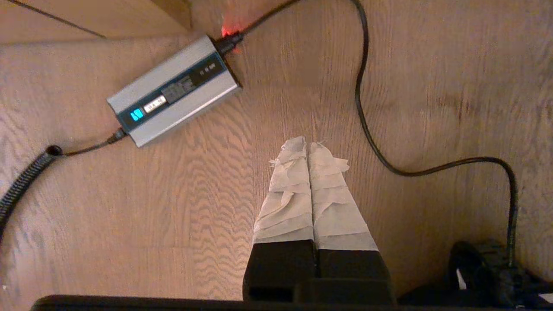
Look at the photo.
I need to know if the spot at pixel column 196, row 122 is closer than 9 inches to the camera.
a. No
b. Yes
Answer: a.
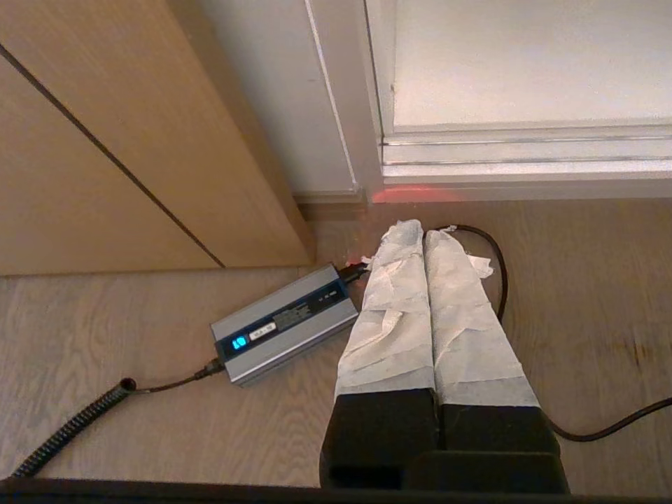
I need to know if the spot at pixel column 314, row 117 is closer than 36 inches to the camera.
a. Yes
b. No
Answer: a.
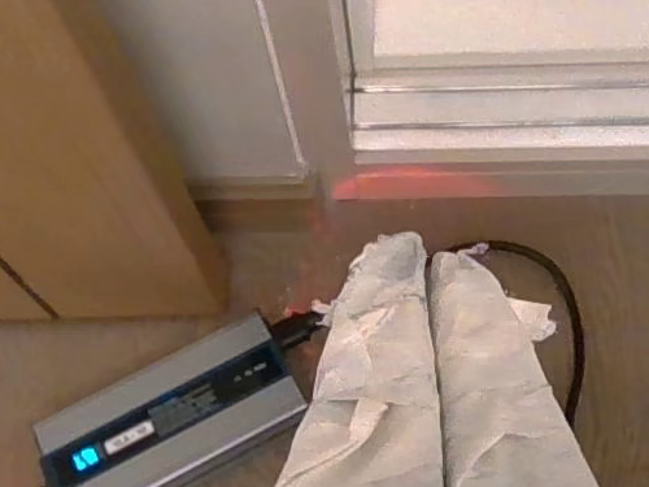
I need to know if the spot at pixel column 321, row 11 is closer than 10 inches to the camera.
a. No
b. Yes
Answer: a.
